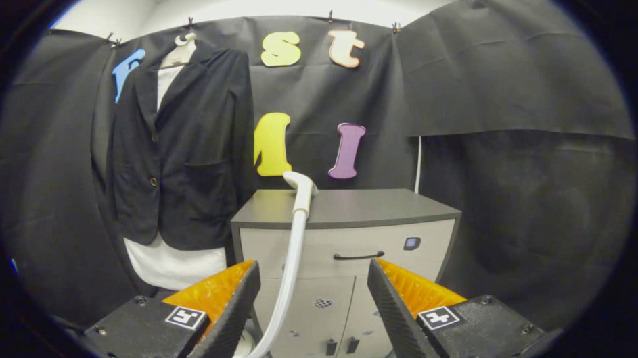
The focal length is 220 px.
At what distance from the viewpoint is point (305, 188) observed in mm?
527

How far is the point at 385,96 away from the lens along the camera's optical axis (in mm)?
1024

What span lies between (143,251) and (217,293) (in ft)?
1.882

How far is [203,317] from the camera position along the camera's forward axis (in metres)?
0.060

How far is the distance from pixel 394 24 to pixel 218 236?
1.460 meters

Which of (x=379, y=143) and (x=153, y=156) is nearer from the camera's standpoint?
(x=153, y=156)

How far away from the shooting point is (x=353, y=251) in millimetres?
432

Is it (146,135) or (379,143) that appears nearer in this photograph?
(146,135)

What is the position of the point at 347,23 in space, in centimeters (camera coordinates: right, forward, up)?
(15.7, 92.6, 98.6)

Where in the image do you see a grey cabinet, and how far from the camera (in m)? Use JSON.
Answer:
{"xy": [352, 209], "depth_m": 0.503}

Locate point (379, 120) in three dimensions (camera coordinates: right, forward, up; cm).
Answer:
(30.0, 104.4, 33.6)

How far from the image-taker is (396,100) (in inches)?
39.79

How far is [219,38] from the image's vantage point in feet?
2.715

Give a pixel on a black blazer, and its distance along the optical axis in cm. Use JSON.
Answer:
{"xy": [183, 155], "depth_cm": 45.0}

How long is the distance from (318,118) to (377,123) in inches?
11.71

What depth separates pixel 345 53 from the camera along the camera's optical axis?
3.065ft

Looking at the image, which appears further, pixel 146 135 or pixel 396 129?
pixel 396 129

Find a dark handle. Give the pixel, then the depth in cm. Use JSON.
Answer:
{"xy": [358, 256], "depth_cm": 43.5}

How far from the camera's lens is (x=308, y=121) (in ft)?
3.232

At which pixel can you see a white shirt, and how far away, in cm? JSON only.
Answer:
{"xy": [173, 266], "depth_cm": 45.2}

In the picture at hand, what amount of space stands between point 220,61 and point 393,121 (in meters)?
0.846
